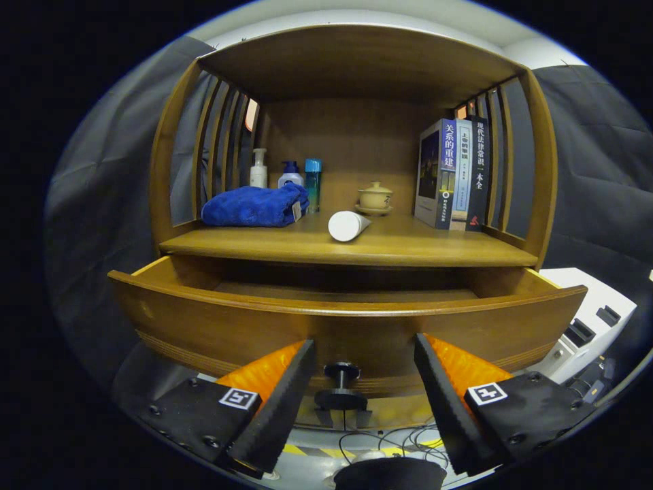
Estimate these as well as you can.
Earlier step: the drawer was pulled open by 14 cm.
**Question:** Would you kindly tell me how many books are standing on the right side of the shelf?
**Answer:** There are three books standing there.

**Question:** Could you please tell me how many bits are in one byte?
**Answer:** Eight bits.

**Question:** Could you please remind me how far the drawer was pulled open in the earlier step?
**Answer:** The drawer was pulled open by 14 cm.

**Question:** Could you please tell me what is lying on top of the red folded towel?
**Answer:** The towel is blue, not red.

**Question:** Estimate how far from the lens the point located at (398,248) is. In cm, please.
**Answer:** Its depth is about 25.7 cm.

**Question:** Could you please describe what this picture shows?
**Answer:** A two-fingered gripper faces a wooden cabinet with an open drawer, and its shelf holds a towel, some bottles, a white cylindrical item, a lidded cup and upright books.

